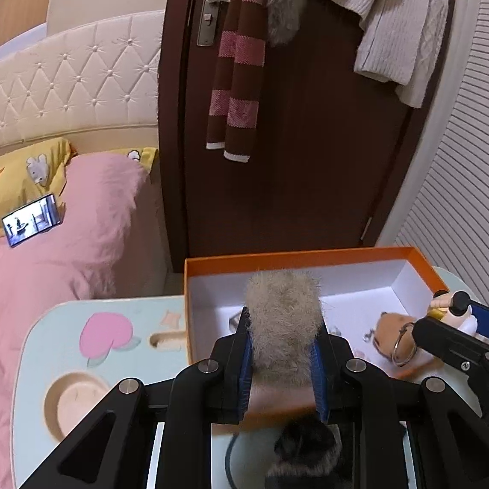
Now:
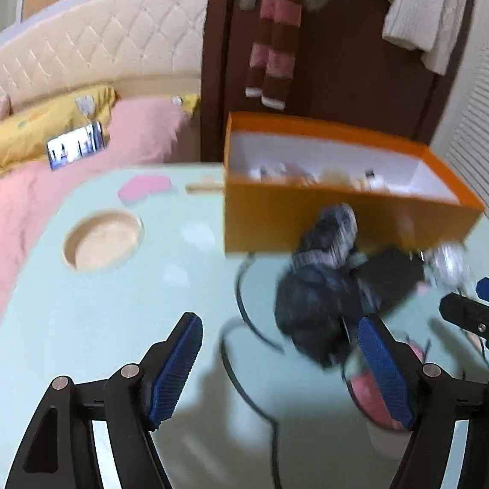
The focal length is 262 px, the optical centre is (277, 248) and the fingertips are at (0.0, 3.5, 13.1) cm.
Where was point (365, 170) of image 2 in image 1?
[344, 285]
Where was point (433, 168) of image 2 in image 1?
[416, 268]
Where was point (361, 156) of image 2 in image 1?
[340, 273]
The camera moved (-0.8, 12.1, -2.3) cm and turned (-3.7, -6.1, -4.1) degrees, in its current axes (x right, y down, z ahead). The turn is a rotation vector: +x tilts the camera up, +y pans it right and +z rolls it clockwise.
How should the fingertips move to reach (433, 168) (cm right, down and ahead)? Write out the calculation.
Match in image 1: (416, 268)
Lens distortion: too large to triangulate
Depth ≈ 26.8 cm
Right of the camera ≈ 18.9 cm
Down from the camera ≈ -9.8 cm
From the fingertips = (right, down, depth) - fingertips = (18.9, -9.8, 26.8) - (0.0, 3.5, 13.1) = (18.9, -13.3, 13.7) cm
If I closed now, would that point be between the fingertips? no
